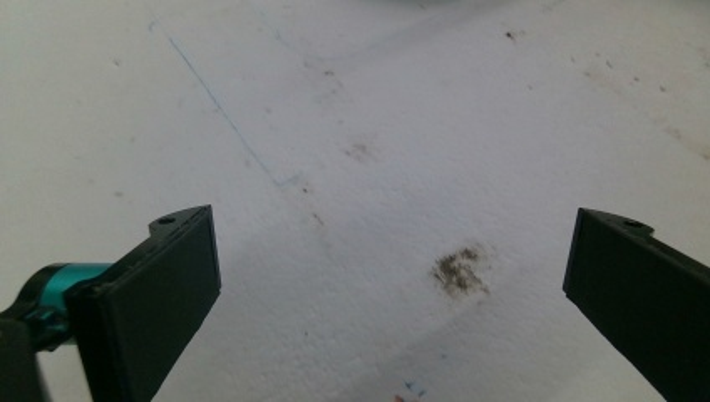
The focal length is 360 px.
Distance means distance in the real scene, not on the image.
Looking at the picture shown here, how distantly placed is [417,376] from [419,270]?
4.0 centimetres

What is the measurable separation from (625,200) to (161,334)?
0.195m

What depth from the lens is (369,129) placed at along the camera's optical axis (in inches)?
7.36

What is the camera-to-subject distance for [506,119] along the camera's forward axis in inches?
7.56

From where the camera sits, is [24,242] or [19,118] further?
[19,118]

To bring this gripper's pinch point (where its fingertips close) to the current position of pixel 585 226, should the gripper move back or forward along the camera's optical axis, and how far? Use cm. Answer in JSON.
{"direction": "back", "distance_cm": 2.5}

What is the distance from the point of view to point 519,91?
0.662ft

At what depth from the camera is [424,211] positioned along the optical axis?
16.5 centimetres

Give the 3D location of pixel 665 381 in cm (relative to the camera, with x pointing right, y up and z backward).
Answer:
(5.9, -3.4, -6.9)

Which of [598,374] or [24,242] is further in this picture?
[24,242]

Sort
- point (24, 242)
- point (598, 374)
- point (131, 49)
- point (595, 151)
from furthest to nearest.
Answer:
point (131, 49) > point (595, 151) > point (24, 242) > point (598, 374)

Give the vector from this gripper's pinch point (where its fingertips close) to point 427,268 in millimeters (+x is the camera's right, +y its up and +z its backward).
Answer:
(21, -21, -39)

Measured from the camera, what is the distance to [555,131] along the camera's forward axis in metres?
0.189

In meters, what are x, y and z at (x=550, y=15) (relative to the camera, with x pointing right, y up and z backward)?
(0.127, 0.120, -0.234)

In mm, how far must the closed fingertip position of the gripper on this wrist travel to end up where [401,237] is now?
48

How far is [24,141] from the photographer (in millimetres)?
181

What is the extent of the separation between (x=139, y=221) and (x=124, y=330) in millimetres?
119

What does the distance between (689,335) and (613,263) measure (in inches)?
0.75

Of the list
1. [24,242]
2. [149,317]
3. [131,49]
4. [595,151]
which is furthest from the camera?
[131,49]

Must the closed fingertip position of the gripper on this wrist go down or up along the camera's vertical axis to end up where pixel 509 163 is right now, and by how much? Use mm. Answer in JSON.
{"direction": "up", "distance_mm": 26}

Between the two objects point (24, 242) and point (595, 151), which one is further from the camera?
point (595, 151)

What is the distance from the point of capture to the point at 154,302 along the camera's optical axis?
66 mm

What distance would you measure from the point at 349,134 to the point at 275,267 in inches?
3.00

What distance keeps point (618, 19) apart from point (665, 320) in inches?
9.63

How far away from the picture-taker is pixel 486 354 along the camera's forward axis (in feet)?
0.452

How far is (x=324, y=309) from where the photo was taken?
145 mm

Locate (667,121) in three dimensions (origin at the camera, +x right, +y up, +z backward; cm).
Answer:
(16.7, 4.3, -19.4)
